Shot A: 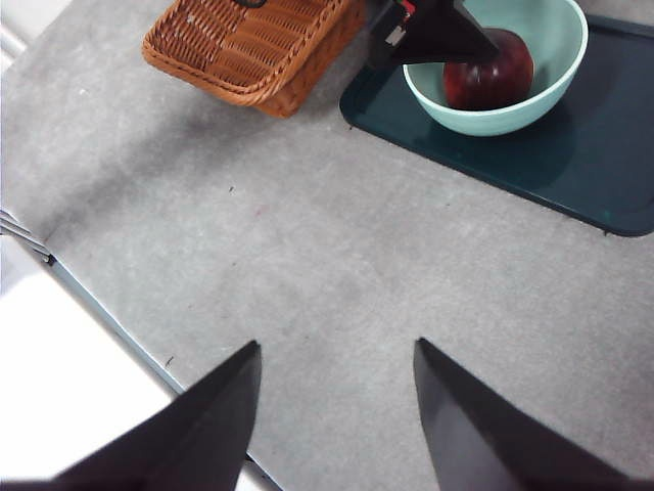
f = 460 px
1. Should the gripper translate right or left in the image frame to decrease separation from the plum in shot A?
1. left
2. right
2
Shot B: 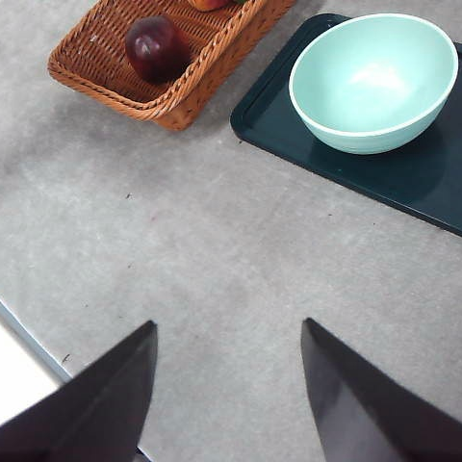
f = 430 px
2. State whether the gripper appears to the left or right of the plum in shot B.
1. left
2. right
2
